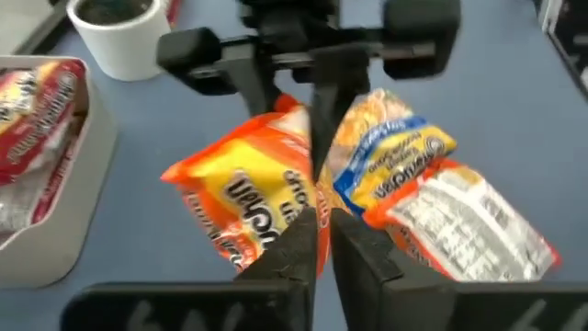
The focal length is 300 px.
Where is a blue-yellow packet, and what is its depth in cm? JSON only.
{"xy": [402, 142], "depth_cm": 29.6}
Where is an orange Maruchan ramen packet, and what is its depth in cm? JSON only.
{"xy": [243, 180], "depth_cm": 13.6}
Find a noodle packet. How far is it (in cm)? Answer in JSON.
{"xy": [450, 221], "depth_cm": 24.7}
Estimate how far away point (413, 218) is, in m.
0.253
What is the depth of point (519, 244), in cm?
24.8
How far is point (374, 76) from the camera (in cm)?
40.4
